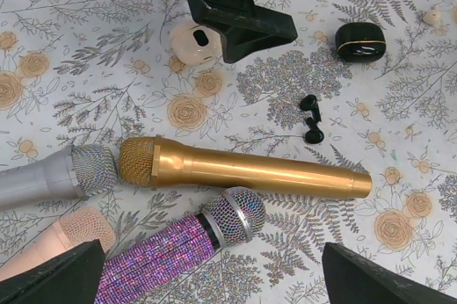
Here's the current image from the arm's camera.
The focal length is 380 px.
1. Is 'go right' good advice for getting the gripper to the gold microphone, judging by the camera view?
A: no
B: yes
A
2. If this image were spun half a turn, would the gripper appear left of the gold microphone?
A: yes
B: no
A
